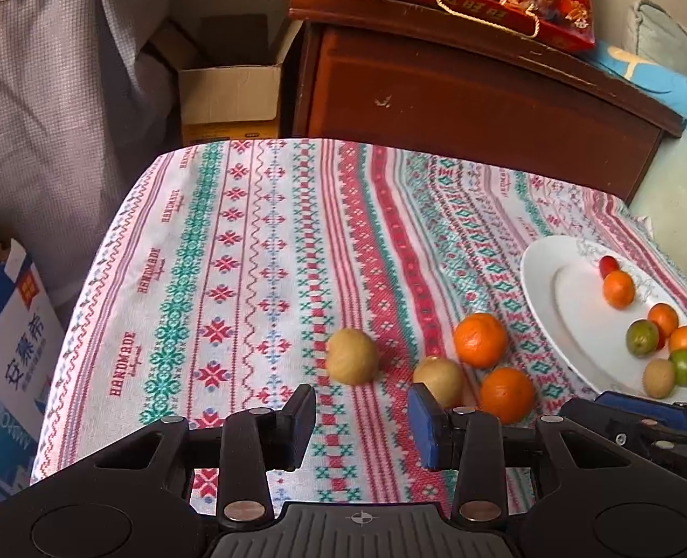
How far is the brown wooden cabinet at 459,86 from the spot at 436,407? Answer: Close to 0.322 metres.
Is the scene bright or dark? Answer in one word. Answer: Bright
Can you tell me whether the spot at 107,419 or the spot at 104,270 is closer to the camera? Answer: The spot at 107,419.
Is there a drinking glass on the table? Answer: No, there isn't.
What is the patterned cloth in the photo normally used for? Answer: It is normally used to cover and protect a table.
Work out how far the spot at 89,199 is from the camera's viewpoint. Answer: Around 0.392 metres.
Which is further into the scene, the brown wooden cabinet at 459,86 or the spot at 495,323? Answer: The brown wooden cabinet at 459,86 is the farther one.
